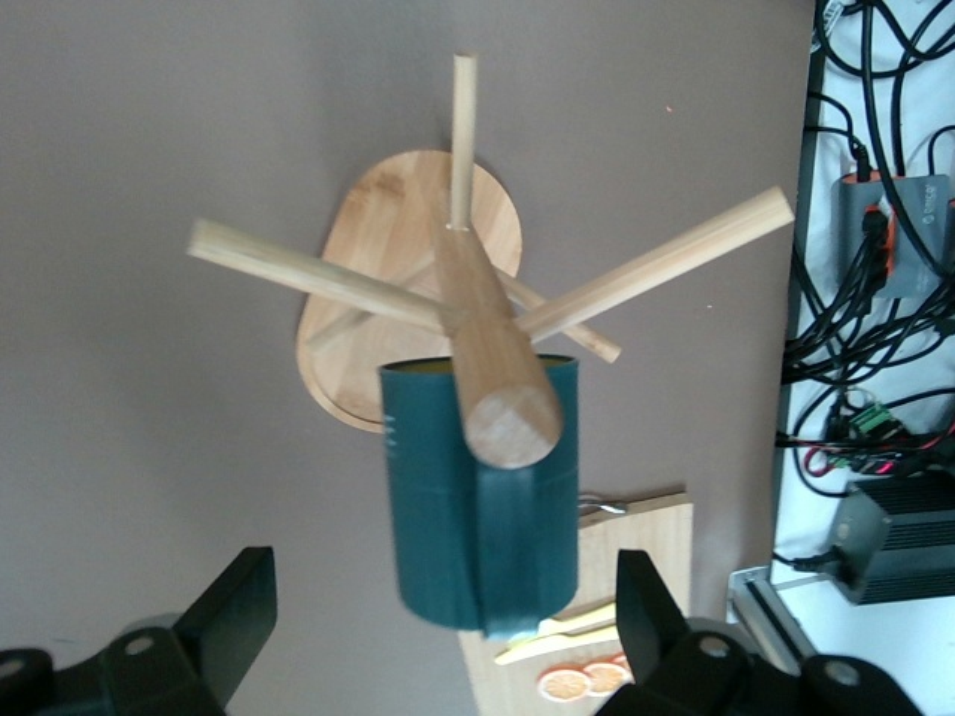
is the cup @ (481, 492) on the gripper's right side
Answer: Yes.
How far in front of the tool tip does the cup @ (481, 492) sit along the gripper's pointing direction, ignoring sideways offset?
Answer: 0.009 metres.
